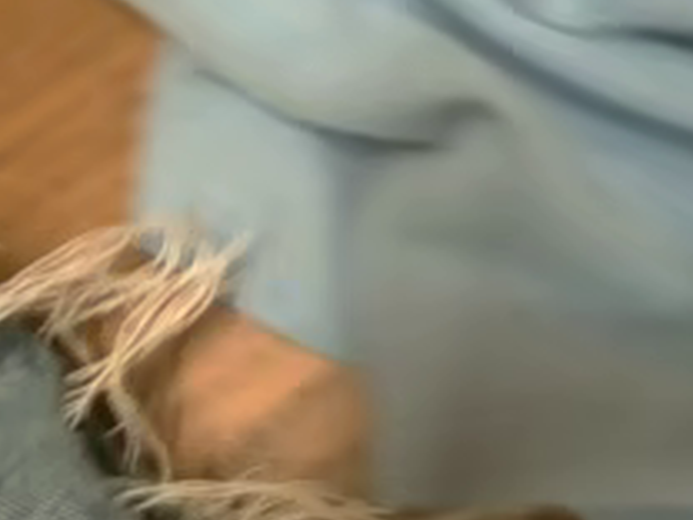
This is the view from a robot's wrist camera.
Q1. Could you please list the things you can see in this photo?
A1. There is a pale blue-grey cloth, a darker grey woven textile with a cream fringe, and a brown wood-look surface.

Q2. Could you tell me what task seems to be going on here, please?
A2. It may be the handling or folding of a cloth, though the photo doesn't show this clearly.

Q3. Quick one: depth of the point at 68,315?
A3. About 15.7 cm.

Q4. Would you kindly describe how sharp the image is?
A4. Quite blurry and soft overall.

